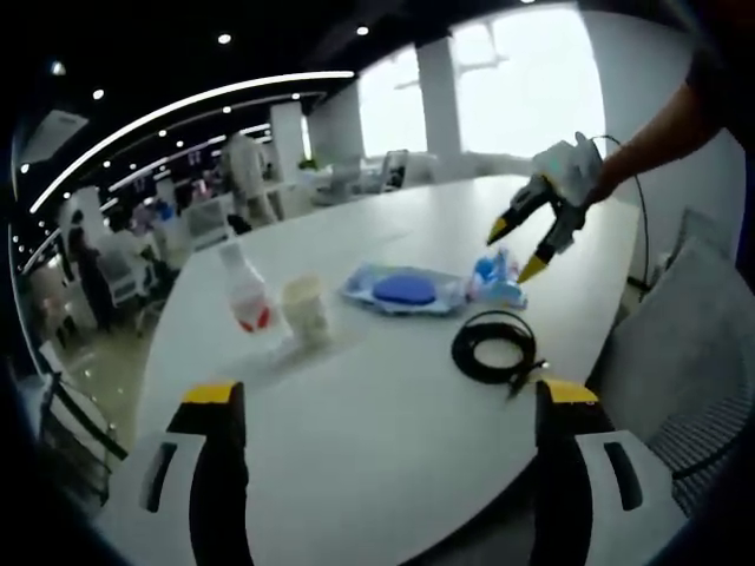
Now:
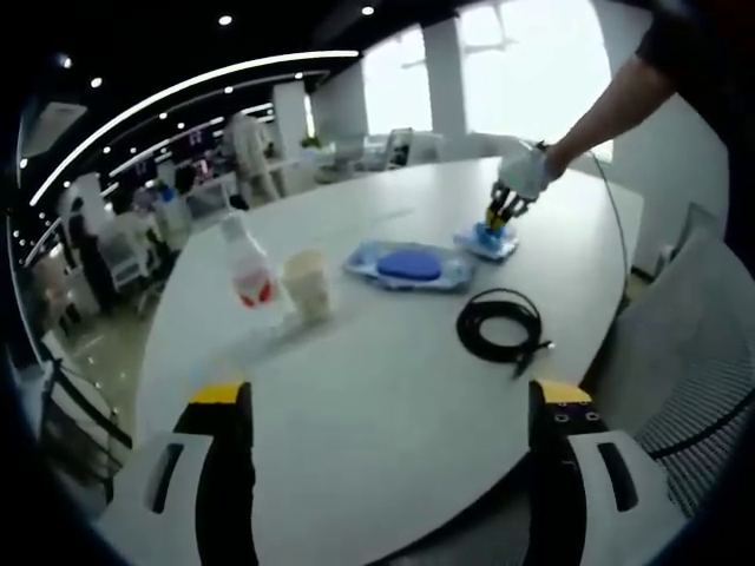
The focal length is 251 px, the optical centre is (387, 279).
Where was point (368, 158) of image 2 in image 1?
[365, 180]
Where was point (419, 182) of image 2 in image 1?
[414, 204]
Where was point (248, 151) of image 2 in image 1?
[245, 172]
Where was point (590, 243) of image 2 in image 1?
[584, 259]
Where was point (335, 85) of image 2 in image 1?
[331, 106]
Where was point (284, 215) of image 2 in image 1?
[282, 239]
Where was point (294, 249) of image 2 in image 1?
[291, 273]
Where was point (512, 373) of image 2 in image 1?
[507, 394]
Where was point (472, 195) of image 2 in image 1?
[467, 217]
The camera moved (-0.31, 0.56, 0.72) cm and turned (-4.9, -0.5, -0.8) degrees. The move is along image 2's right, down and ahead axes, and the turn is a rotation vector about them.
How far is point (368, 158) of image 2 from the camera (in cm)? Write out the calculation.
Match in image 1: (365, 180)
Lens distortion: too large to triangulate
Estimated depth ≈ 268.5 cm
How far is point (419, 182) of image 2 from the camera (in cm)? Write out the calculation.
Match in image 1: (414, 204)
Lens distortion: small
Without the rotation = (414, 204) rotated by (4.9, 0.5, 0.8) degrees = (418, 180)
Disparity in y = 180 - 182 = -2 px, too small to triangulate
Estimated depth ≈ 98.5 cm
